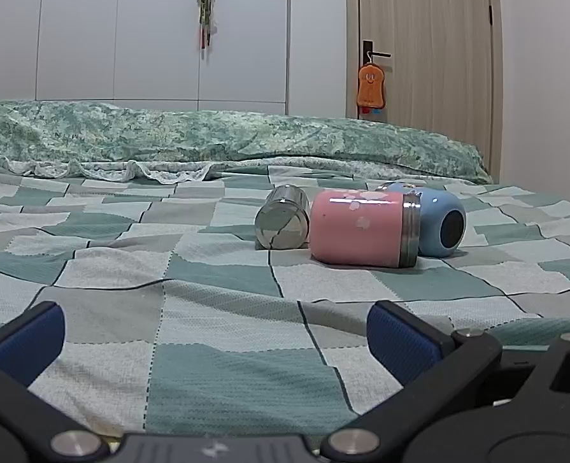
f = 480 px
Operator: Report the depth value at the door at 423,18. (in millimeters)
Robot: 2332 mm.
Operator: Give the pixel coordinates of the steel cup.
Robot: 281,216
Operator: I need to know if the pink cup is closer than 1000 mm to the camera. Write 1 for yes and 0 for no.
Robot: 1
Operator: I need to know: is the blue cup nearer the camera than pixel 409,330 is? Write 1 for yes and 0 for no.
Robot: 0
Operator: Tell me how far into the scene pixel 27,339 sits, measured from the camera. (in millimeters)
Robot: About 110 mm.
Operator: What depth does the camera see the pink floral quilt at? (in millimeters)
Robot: I can't tell, because I don't see any pink floral quilt.
